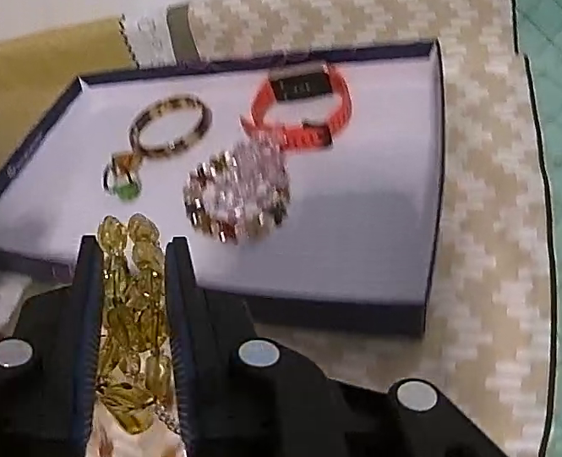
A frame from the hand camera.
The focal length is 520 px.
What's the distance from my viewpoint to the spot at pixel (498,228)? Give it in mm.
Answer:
251 millimeters.
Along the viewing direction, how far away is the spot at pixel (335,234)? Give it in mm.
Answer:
275 millimeters.
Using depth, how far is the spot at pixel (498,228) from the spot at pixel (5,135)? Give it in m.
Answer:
0.424 meters.
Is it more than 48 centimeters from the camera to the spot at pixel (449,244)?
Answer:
No.
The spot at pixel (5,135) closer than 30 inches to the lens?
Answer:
Yes.
